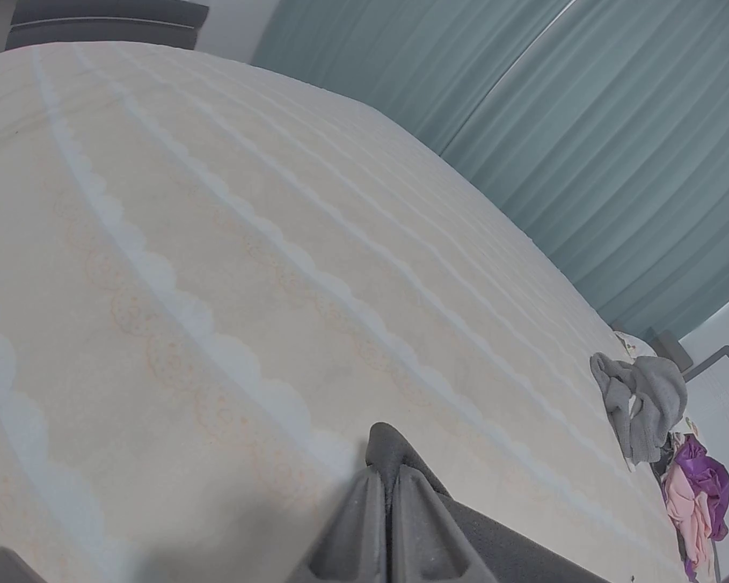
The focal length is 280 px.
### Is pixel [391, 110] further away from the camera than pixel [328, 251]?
Yep

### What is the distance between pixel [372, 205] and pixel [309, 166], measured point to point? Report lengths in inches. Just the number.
3

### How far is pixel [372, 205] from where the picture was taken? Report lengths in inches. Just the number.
11

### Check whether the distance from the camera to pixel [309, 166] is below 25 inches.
Yep

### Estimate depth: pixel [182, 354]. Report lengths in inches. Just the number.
4

